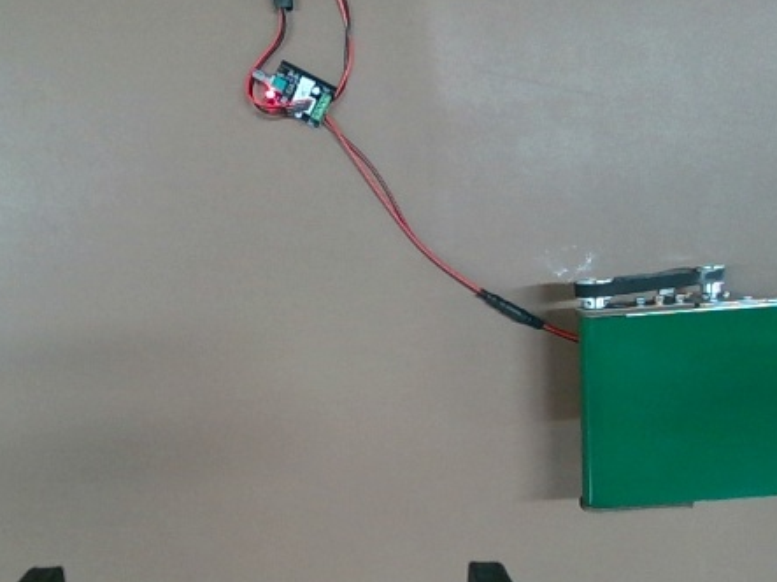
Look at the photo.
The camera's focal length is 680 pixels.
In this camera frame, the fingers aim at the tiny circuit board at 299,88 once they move up.
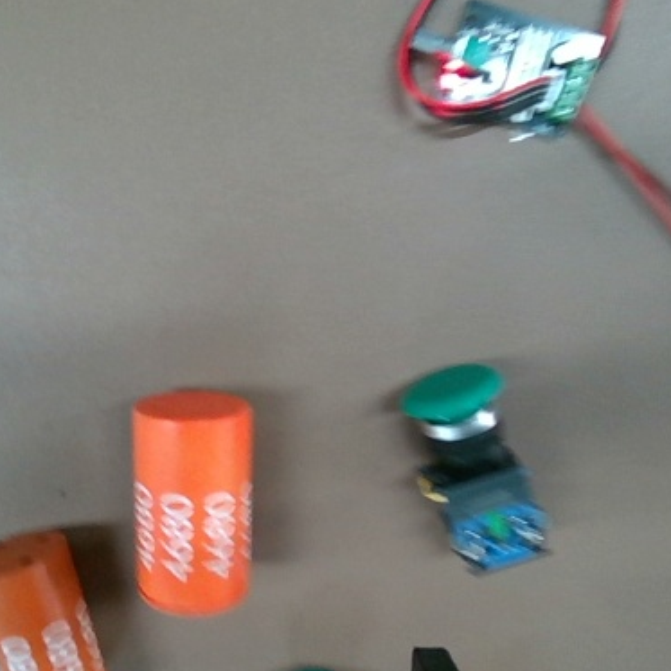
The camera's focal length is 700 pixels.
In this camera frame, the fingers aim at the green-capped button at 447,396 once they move up.
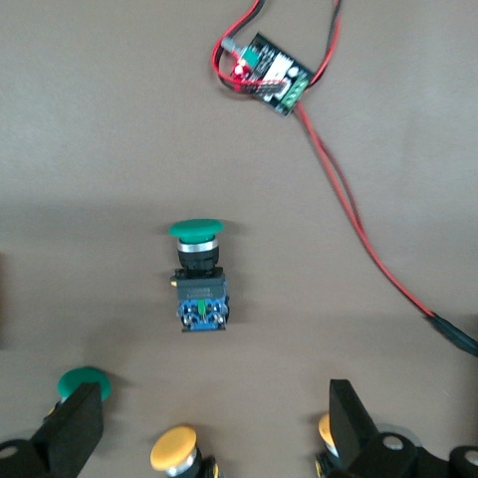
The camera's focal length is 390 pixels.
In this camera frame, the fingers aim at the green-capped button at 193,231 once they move up.
